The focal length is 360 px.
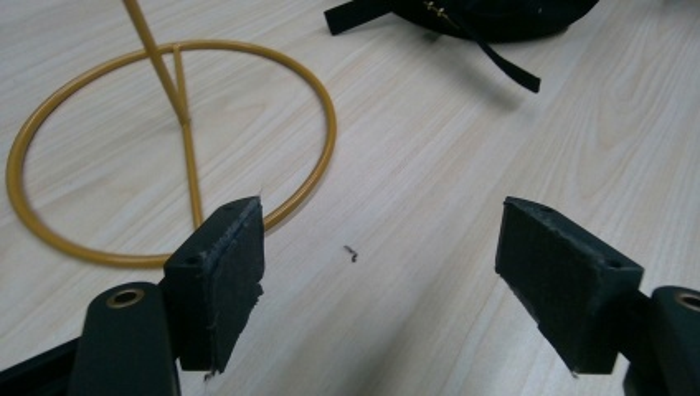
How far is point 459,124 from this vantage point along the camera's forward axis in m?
0.207

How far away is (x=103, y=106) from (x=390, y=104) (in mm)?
163

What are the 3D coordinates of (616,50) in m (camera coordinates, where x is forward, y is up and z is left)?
(0.265, 0.110, -0.198)

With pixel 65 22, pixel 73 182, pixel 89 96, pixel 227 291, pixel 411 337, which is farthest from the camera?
pixel 65 22

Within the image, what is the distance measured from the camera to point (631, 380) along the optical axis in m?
0.065

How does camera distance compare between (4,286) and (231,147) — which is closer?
(4,286)

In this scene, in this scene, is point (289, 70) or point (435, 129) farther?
point (289, 70)

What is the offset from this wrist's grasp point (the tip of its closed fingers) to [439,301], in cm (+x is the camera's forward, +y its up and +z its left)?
(3.2, -3.4, -2.7)

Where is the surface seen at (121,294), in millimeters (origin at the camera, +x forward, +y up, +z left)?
(65, -17, 42)

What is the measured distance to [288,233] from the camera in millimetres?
160

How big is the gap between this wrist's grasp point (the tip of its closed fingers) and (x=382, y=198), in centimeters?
6.0

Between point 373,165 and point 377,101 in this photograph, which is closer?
point 373,165

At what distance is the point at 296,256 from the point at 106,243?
0.081 m

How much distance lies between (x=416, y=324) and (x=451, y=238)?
0.044m

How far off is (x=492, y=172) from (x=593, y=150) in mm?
66

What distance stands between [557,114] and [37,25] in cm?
34.6

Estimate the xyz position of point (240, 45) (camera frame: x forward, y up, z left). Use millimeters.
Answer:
(234, 100, 72)

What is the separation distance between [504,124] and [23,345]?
9.54 inches

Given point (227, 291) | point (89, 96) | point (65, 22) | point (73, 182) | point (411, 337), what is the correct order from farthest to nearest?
point (65, 22)
point (89, 96)
point (73, 182)
point (411, 337)
point (227, 291)

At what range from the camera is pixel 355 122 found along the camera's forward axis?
0.203m

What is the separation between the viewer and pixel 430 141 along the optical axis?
0.649 ft

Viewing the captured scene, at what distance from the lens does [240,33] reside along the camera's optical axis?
24.8 cm

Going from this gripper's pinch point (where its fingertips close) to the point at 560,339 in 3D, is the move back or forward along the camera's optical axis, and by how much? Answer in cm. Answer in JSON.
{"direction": "back", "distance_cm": 3.9}

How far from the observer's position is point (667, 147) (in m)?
0.206

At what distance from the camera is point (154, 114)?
7.82 inches

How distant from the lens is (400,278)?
15.0 cm

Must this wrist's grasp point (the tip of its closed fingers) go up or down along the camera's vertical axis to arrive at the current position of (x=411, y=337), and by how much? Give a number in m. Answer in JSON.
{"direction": "down", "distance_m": 0.046}
